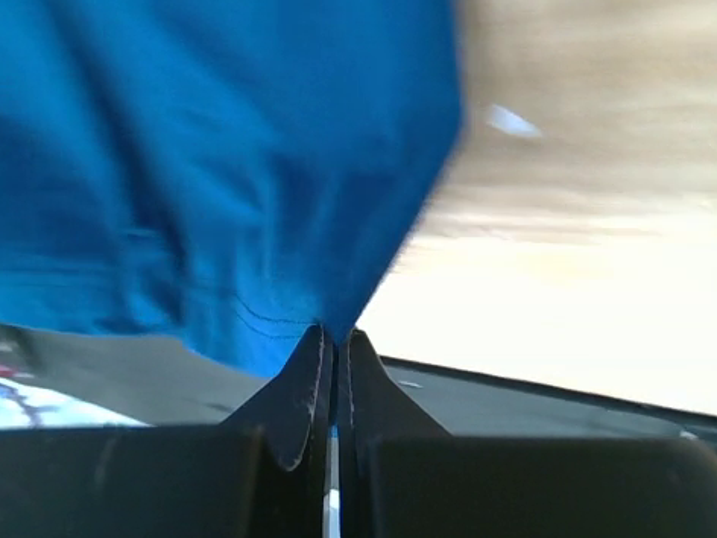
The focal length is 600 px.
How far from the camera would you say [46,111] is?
0.232m

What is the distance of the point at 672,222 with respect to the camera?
0.525ft

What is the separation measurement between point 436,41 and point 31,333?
0.390 meters

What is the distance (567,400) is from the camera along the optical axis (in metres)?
0.215

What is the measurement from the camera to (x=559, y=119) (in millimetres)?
158

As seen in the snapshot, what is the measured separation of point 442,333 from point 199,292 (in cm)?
9.8

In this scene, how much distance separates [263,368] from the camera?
23.0 centimetres

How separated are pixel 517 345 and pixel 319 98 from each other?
110mm

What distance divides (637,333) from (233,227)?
0.468 ft

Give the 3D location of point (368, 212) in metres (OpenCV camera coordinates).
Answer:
(0.003, -0.018, 0.190)

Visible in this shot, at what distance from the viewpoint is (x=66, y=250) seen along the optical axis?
23.4 centimetres

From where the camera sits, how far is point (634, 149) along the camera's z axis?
153 millimetres

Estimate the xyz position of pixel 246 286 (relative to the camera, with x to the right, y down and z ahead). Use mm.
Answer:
(-42, 7, 225)

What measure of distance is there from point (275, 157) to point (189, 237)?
0.058m

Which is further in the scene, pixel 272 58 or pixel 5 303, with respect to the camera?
pixel 5 303

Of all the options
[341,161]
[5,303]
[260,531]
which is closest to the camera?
[260,531]

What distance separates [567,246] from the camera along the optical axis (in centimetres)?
18.0

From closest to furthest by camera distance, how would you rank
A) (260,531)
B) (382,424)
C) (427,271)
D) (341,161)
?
(260,531) < (382,424) < (341,161) < (427,271)

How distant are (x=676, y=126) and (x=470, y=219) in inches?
2.56

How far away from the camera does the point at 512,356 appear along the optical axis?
0.217 m

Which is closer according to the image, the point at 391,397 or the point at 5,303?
the point at 391,397

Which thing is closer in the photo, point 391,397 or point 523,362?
point 391,397

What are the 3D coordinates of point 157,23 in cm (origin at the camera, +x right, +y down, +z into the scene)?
(-6.6, -8.0, 19.2)
